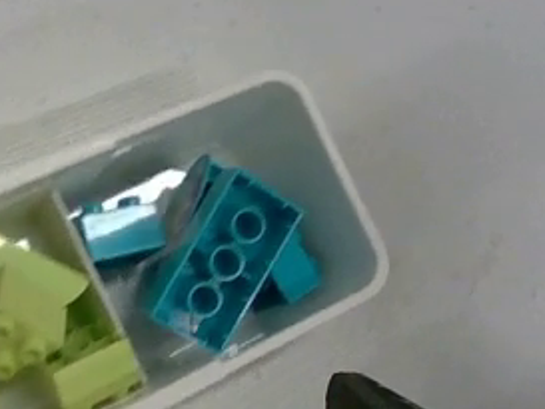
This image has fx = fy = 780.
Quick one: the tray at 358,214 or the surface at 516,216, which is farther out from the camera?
the surface at 516,216
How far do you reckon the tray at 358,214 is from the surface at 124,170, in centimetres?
9.6 centimetres
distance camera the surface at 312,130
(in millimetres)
329 millimetres
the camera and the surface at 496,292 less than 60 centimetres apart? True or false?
true
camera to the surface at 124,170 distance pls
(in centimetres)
32.1 centimetres
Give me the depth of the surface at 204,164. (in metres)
0.330 metres
